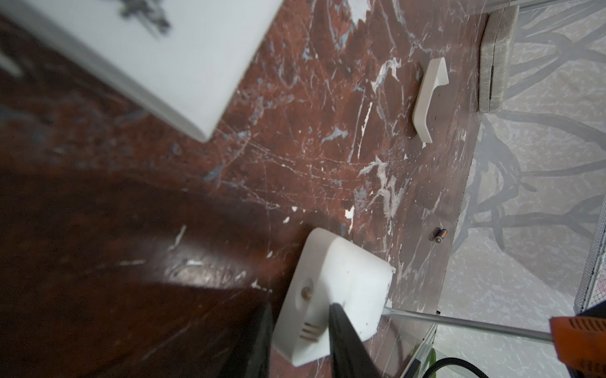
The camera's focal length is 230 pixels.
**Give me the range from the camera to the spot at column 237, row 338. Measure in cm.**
~8.8 cm

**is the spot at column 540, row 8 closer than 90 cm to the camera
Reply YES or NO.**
YES

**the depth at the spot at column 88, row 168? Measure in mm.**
~47 mm

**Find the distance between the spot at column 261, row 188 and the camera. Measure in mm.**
~83 mm

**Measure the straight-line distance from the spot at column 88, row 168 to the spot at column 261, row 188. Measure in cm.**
~4.7 cm

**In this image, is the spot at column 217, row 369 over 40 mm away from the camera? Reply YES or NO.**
YES

